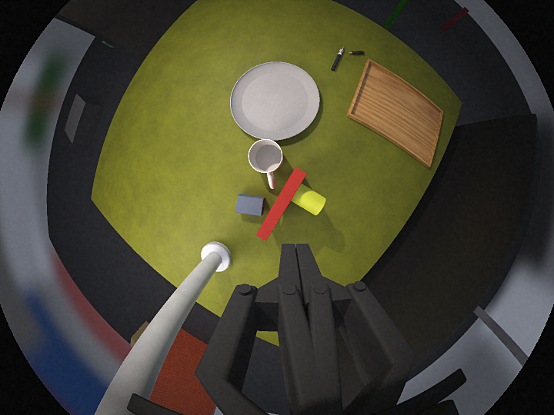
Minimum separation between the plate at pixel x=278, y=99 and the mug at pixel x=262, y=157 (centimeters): 0.7
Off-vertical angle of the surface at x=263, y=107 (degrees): 90
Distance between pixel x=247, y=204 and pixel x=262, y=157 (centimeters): 12.2
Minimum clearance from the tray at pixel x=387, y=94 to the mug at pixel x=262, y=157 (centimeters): 19.0
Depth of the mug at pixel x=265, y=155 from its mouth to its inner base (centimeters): 6.4
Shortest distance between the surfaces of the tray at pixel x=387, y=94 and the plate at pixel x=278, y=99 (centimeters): 7.4
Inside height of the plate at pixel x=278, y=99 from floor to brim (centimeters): 1.7
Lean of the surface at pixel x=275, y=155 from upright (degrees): 90
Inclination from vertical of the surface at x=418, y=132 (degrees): 90
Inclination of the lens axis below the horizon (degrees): 78
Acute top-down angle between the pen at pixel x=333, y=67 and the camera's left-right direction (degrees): 66
